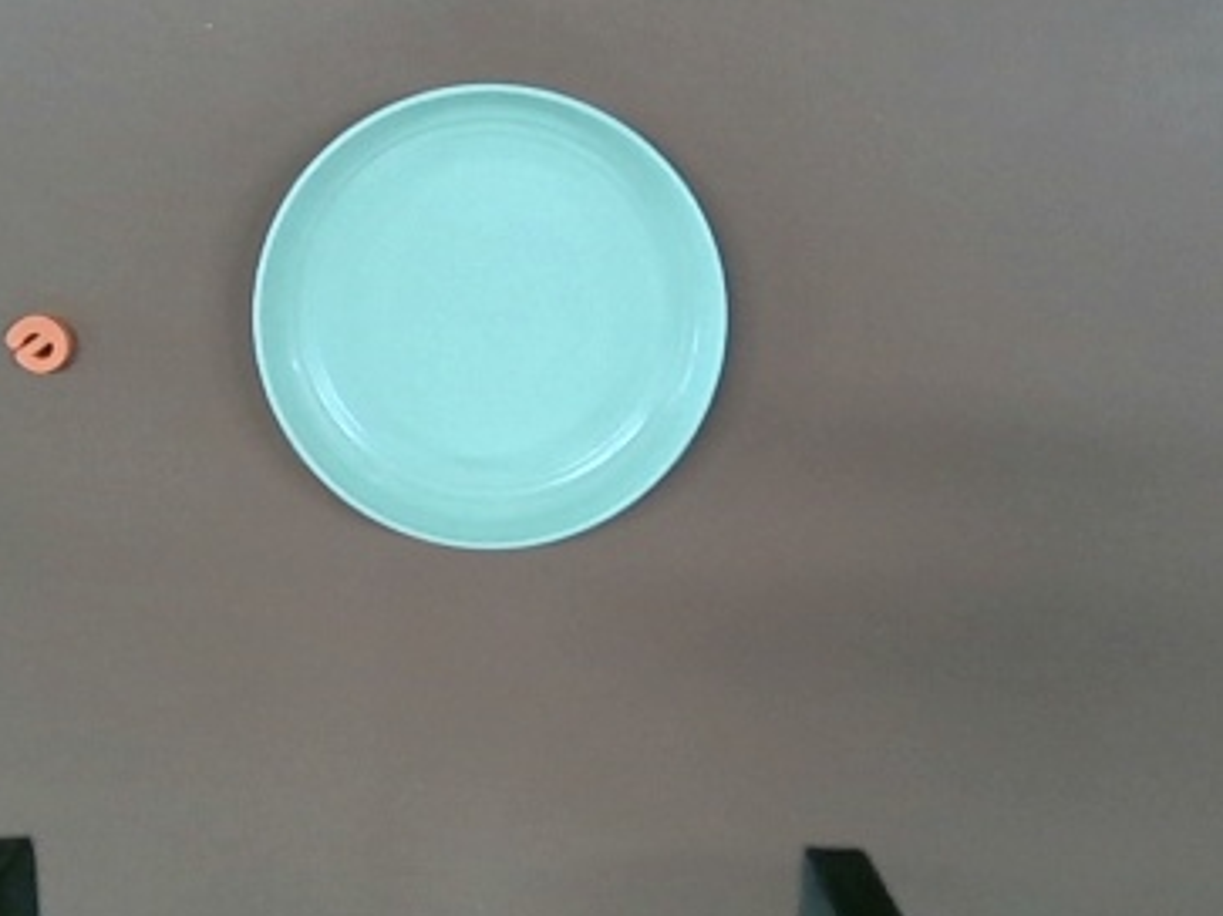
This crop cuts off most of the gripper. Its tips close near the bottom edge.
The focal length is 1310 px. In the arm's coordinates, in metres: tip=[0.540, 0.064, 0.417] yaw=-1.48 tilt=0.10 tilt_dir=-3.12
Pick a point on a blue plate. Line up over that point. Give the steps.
Blue plate: at (490, 287)
Going straight down, the gripper lands at: (489, 334)
Gap right in the image ≈ 0.001 m
Gap up in the image ≈ 0.021 m
Image right, in the arm's axes = (cos(yaw), sin(yaw)) = (cos(-1.48), sin(-1.48)) = (0.091, -0.996)
Image up, in the arm's axes = (-sin(yaw), cos(yaw)) = (0.996, 0.091)
Move = gap right · image right + gap up · image up = 0.001 · (0.091, -0.996) + 0.021 · (0.996, 0.091) = (0.021, 0.001) m
Goal = tip + move = (0.540, 0.064) + (0.021, 0.001) = (0.561, 0.065) m
Distance to move = √(0.021² + 0.001²) = 0.021 m
Already lined up (within 0.02 m)? 0.021 ≥ 0.02, so no
